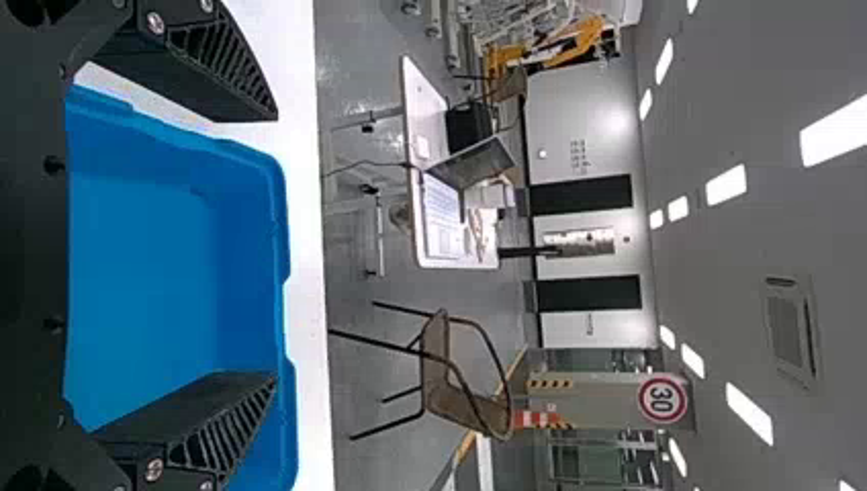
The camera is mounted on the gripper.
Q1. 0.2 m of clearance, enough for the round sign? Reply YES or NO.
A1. NO

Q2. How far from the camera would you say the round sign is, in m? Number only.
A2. 4.34

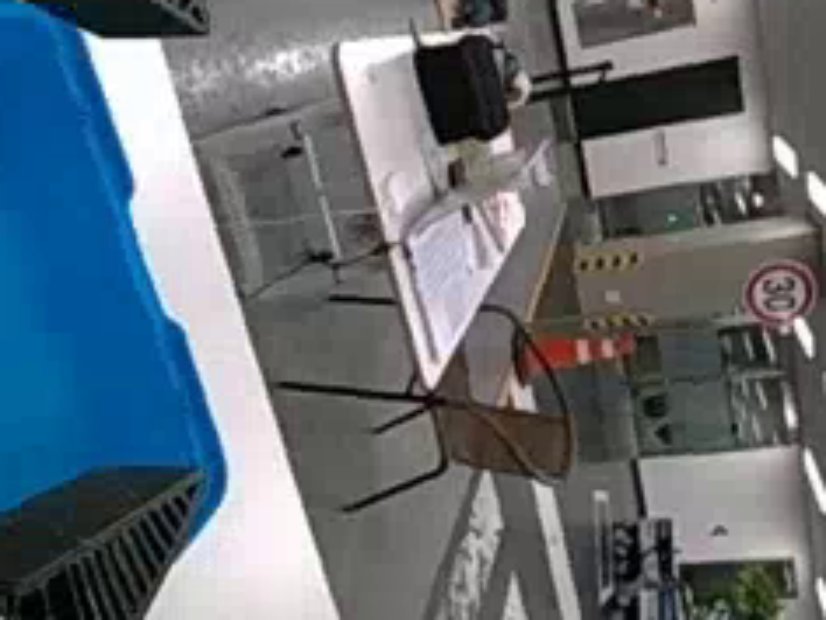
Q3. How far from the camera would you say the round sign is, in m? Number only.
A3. 4.93

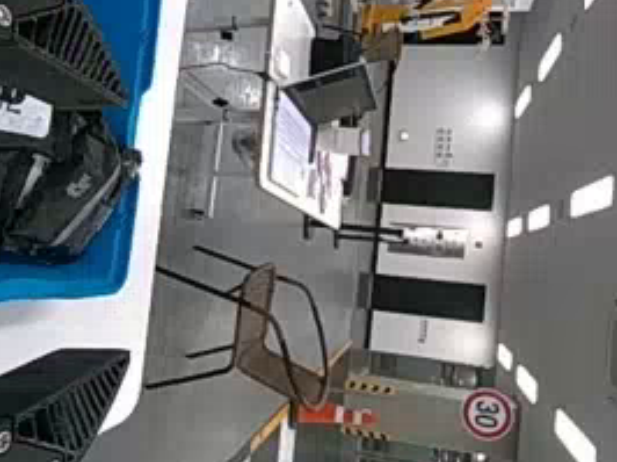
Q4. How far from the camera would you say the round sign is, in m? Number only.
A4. 4.53

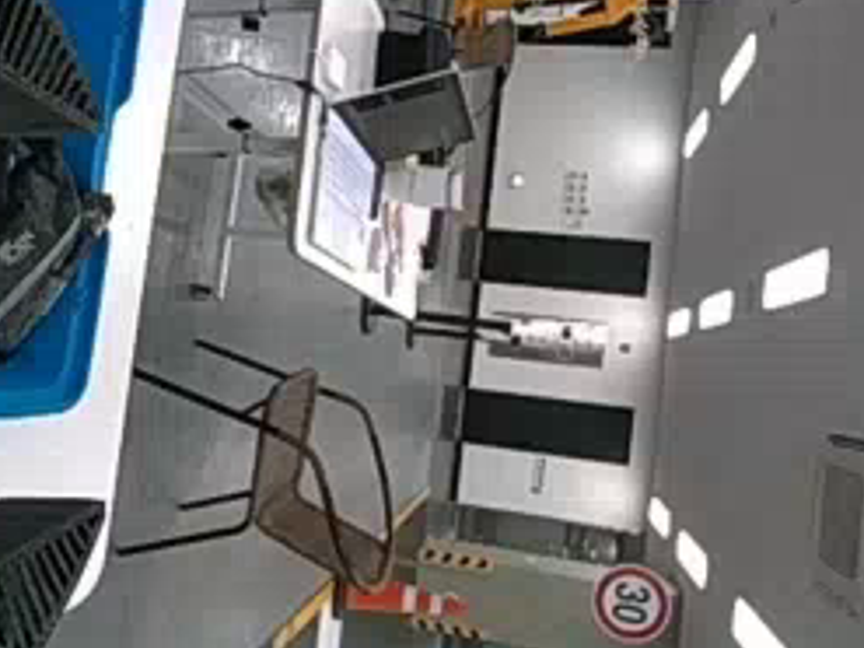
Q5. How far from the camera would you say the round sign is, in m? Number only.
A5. 4.54

